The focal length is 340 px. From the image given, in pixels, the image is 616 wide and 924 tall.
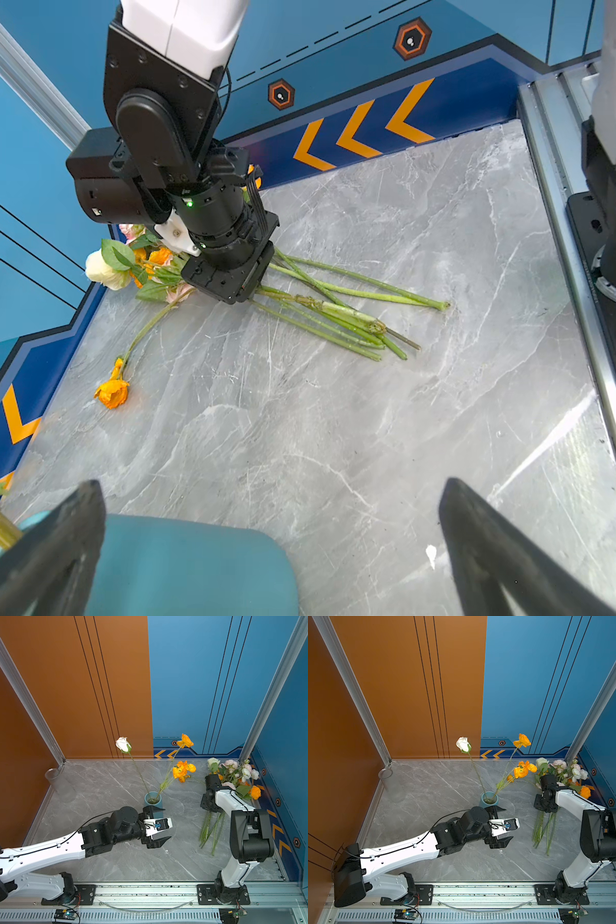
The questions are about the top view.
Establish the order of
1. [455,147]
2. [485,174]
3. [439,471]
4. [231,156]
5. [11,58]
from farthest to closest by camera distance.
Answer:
1. [11,58]
2. [455,147]
3. [485,174]
4. [439,471]
5. [231,156]

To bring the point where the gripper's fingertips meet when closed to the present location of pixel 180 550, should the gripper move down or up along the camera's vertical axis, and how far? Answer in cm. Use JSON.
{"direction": "down", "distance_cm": 8.0}

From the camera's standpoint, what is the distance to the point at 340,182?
545 mm

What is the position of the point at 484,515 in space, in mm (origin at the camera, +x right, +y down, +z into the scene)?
(39, 44, 83)

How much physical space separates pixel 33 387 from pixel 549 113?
0.856 m

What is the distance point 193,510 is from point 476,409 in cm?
29.5

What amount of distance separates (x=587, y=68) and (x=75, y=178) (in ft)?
1.990

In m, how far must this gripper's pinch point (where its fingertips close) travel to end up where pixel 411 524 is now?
0.245

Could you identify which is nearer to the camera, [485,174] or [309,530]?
[309,530]

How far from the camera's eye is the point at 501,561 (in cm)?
7.7

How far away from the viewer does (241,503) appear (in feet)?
1.136

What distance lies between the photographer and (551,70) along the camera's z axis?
0.485 metres

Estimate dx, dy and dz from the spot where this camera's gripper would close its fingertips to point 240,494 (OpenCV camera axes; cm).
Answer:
(-6.0, 12.9, 25.7)

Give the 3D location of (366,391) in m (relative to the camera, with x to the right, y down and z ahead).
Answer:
(0.057, 0.079, 0.360)

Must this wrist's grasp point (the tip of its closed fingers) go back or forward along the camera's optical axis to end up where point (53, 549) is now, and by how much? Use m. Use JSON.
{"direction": "back", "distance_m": 0.027}

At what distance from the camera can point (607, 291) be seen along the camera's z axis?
31.7 centimetres

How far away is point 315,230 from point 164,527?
1.305 feet

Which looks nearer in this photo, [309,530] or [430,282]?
[309,530]

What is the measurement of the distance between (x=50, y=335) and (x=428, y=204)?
2.160ft

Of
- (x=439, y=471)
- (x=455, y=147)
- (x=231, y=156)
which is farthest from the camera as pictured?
(x=455, y=147)

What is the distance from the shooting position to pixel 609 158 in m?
0.227

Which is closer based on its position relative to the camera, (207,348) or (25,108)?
(207,348)

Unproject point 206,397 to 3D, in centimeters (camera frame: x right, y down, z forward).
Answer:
(-13.0, 10.6, 42.8)

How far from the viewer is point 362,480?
0.320 meters

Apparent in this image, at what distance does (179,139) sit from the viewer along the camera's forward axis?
0.196 meters

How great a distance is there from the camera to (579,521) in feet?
0.858

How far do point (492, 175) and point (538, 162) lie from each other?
0.046 metres
